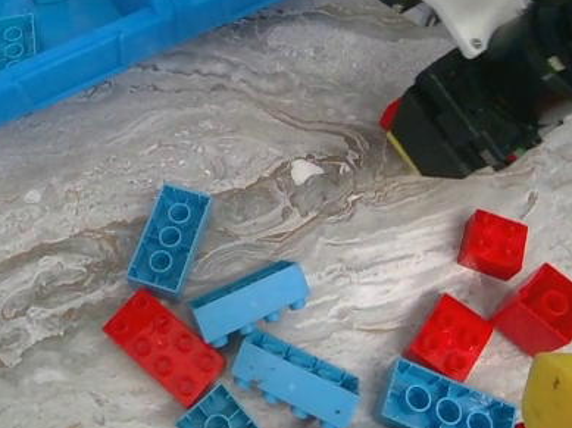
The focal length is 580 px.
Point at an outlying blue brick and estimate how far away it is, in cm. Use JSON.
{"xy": [256, 299], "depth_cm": 31.0}
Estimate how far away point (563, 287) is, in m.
0.307
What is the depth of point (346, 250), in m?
0.359
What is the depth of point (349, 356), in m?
0.327
